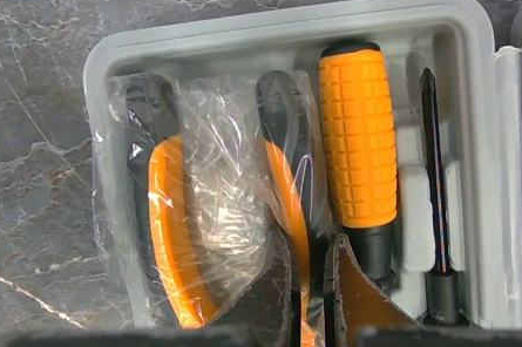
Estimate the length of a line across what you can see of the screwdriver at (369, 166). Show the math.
True size ≈ 2.0 cm
Endpoints: (329, 170), (395, 164)
Apparent size = √((395 - 329)² + (170 - 164)²) = 66 px
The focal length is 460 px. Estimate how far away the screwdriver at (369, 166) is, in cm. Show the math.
Depth = focal length · true size / apparent size = 460 · 2.0 / 66 = 13.9 cm
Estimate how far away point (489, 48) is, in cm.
13.2
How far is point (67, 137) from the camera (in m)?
0.163
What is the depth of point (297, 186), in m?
0.131
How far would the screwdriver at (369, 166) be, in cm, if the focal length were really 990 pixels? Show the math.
Depth = focal length · true size / apparent size = 990 · 2.0 / 66 = 30.0 cm
